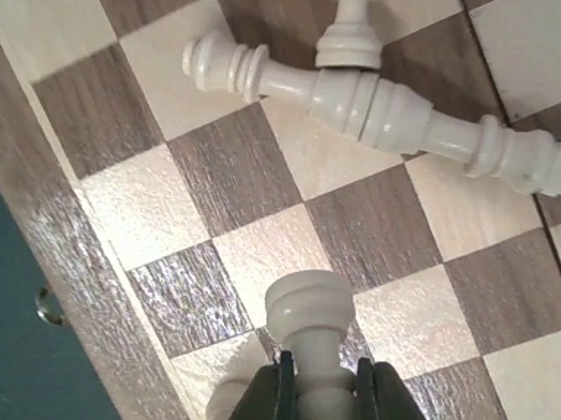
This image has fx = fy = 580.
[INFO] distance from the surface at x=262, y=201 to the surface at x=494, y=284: 6.9 cm
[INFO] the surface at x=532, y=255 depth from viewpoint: 15.4 cm
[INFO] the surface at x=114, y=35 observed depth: 15.8 cm
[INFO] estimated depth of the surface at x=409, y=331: 16.5 cm
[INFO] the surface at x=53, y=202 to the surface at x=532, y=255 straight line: 13.9 cm
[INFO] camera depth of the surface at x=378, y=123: 13.5 cm
